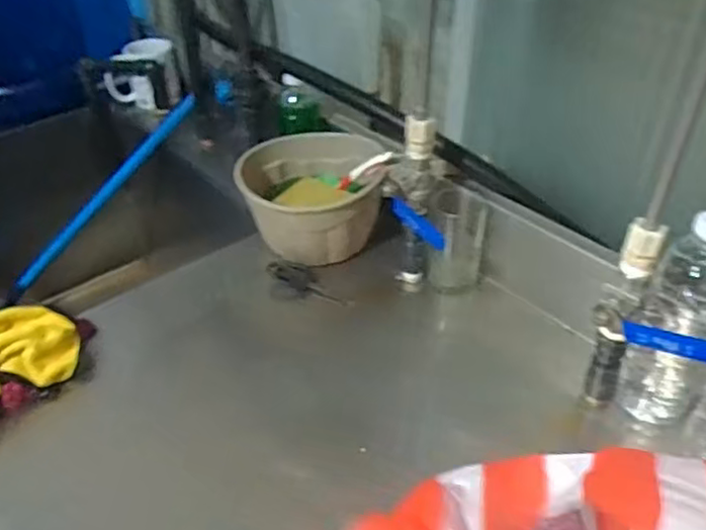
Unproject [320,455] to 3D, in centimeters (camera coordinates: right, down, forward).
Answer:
(-4.5, 25.9, 91.8)

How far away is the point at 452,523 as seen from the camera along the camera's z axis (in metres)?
0.313

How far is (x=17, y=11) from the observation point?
1.082 m

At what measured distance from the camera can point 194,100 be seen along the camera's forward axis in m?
1.061

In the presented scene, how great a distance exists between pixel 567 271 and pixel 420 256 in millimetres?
174

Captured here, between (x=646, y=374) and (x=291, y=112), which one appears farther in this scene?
(x=291, y=112)

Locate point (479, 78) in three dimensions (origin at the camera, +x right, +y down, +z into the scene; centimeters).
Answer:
(14.9, -21.9, 79.6)

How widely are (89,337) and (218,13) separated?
0.479 metres

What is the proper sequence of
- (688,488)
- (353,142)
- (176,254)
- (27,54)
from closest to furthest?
(688,488) < (353,142) < (27,54) < (176,254)

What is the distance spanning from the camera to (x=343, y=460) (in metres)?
0.928

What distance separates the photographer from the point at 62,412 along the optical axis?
0.687 m

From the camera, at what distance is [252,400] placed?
882 mm

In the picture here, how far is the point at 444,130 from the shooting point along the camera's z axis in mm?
866

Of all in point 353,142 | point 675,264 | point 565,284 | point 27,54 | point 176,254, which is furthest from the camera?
point 176,254

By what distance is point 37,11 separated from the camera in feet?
3.656

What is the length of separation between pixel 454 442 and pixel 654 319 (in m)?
0.372

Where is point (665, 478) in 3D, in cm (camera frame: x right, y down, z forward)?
(15.1, 10.4, 32.7)

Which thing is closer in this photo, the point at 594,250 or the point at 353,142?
the point at 594,250

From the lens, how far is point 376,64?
931 millimetres

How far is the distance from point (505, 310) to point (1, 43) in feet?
2.902

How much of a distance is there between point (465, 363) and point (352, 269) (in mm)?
184

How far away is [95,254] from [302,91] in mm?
611
